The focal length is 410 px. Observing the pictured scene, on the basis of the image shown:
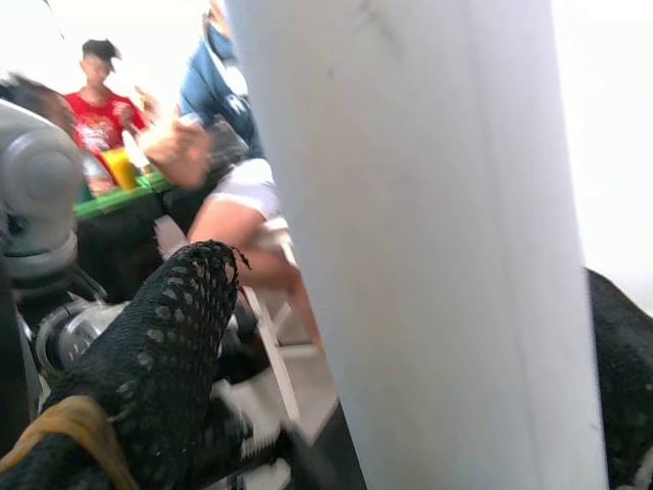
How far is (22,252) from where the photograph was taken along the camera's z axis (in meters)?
0.295

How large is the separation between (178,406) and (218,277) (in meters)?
0.029

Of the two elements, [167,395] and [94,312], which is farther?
[94,312]

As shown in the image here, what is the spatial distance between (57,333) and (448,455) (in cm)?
32.3

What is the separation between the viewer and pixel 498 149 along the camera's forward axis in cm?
4.7

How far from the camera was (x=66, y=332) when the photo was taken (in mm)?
295

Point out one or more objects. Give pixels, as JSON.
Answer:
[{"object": "leg", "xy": [418, 234]}]

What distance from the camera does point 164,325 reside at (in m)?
0.064

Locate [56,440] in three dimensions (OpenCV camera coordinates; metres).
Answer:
(-0.032, 0.024, 0.049)

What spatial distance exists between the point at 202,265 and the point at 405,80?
0.055 meters

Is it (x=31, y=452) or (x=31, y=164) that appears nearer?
(x=31, y=452)

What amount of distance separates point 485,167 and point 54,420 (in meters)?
0.059

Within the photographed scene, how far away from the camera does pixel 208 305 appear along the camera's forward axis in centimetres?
7.4

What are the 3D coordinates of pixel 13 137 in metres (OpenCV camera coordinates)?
(-0.192, -0.064, 0.251)

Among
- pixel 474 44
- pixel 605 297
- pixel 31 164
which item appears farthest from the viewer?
pixel 31 164

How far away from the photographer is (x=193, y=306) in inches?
2.76

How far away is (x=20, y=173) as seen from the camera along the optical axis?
0.257 m

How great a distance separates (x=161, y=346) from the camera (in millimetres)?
61
